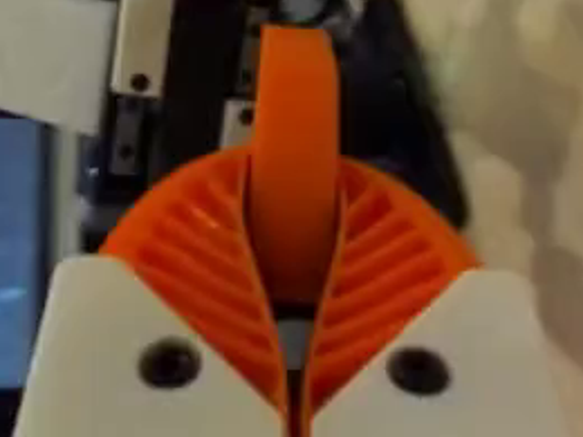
Question: I need the depth offset of pixel (1, 137) relative to pixel (41, 79), please. Roughly is fine.
Answer: 196 centimeters.

Question: Need depth of pixel (568, 355) from the camera. Roughly is fine.
Answer: 37 centimeters.

Question: Guess how far pixel (456, 68) is from the lens. Roughly is fine.
Answer: 47 centimeters.

